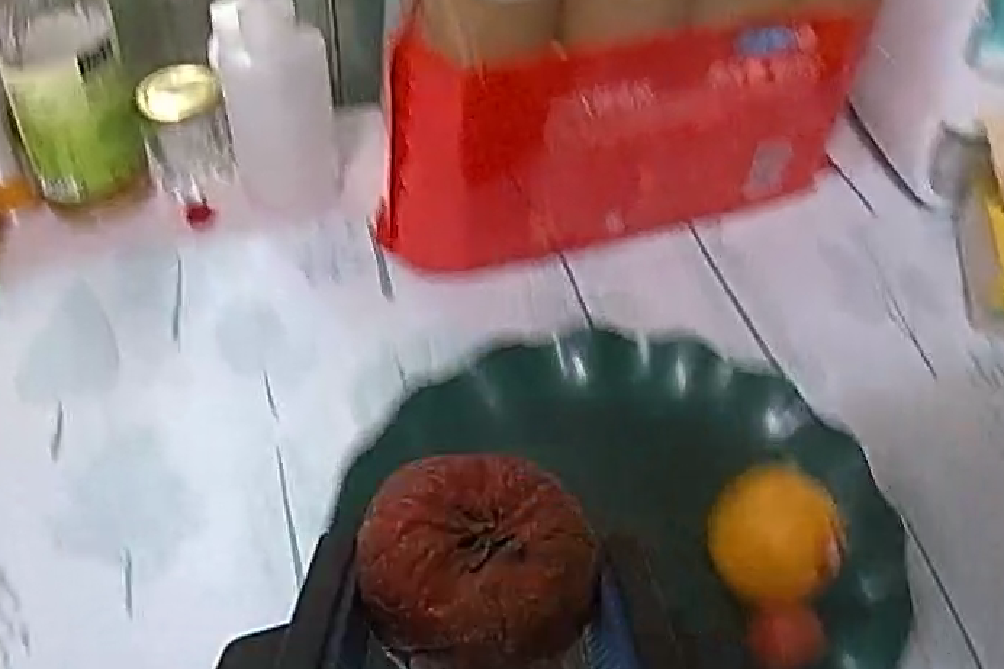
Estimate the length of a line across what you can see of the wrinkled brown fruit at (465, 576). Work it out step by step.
Physical size ~ 3.0 cm
Opposite edges: (359, 576), (597, 576)
Apparent size = 597 - 359 = 238 px
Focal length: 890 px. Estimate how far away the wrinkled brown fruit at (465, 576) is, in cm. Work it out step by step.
Depth = focal length * physical size / apparent size = 890 * 3.0 / 238 = 11.2 cm
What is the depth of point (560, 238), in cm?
48.1
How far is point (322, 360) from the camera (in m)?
0.45
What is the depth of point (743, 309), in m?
0.47
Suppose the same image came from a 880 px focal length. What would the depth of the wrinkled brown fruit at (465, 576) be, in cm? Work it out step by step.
Depth = focal length * physical size / apparent size = 880 * 3.0 / 238 = 11.1 cm
